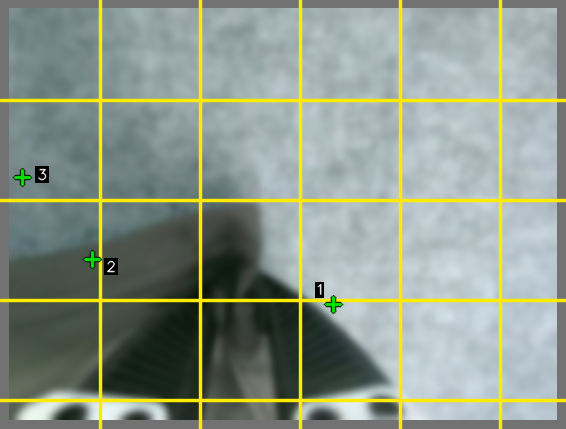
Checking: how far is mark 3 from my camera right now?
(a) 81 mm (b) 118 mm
(b)

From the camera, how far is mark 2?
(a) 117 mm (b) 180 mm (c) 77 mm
(a)

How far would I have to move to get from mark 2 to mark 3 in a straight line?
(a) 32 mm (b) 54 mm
(a)

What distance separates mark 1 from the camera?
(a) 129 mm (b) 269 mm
(a)

